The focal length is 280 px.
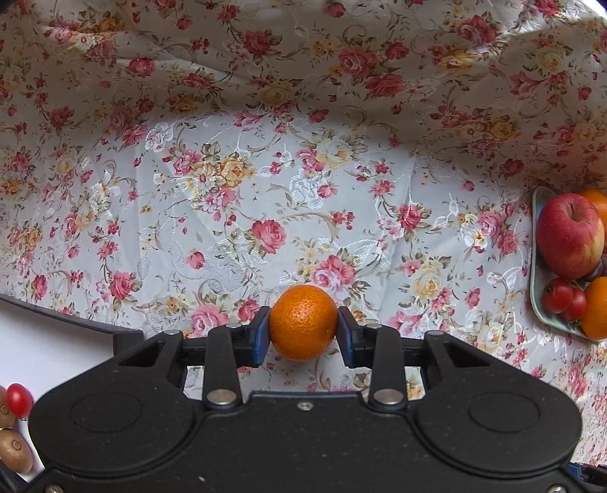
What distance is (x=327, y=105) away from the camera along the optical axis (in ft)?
0.729

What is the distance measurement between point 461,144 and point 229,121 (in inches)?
8.15

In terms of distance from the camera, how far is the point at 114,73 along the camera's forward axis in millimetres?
169

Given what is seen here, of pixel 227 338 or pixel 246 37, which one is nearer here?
pixel 227 338

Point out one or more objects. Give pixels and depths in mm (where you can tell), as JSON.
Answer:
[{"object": "cherry tomato", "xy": [19, 398]}, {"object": "small orange mandarin", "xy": [304, 322], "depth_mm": 129}, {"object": "floral tablecloth", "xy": [266, 190], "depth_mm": 207}]

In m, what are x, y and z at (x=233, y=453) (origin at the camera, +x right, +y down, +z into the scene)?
(-0.014, 0.040, 0.043)

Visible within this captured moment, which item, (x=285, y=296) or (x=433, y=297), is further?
(x=433, y=297)

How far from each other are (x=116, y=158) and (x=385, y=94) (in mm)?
242

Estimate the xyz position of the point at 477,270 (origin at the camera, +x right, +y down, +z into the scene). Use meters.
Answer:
(0.137, 0.019, 0.197)

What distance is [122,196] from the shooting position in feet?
0.660

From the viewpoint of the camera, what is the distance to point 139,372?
6.2 centimetres

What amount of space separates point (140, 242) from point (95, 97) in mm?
167

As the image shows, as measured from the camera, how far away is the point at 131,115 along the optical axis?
216mm

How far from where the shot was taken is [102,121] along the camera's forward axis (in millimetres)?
209

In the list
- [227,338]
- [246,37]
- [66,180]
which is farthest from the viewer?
[66,180]

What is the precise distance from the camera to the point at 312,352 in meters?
0.132

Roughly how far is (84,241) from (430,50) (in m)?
0.311

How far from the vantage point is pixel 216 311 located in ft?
0.596
